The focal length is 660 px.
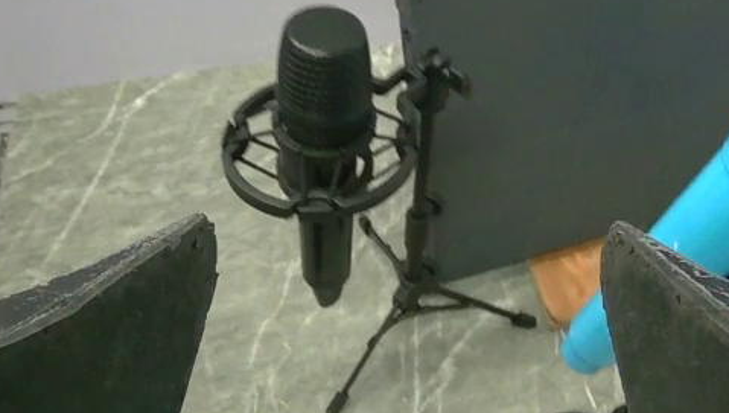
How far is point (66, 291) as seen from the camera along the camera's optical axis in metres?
0.103

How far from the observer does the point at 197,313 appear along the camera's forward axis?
0.468 feet

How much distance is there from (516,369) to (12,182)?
0.545 meters

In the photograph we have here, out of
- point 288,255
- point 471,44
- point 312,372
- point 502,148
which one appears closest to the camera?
point 471,44

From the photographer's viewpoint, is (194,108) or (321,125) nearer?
(321,125)

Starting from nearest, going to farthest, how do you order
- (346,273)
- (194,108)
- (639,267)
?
1. (639,267)
2. (346,273)
3. (194,108)

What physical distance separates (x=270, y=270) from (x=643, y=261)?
1.809 feet

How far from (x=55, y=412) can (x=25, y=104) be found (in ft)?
2.616

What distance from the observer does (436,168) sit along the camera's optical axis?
0.545m

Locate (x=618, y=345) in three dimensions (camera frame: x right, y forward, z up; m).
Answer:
(0.053, 0.133, -0.029)

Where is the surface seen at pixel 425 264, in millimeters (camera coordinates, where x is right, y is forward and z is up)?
(54, 568, -49)

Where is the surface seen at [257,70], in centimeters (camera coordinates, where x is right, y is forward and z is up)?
(-13.0, 82.3, 16.9)

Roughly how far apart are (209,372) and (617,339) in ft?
1.654

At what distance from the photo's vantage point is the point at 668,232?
250 mm

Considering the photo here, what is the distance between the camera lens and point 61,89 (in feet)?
2.649

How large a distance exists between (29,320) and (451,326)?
53.9 cm

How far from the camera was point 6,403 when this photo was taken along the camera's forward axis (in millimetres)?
82

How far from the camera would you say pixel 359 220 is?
670mm

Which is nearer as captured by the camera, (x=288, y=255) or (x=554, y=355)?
(x=554, y=355)

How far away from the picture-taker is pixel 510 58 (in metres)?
0.514

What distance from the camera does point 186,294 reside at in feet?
0.449

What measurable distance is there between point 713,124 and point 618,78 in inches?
5.13
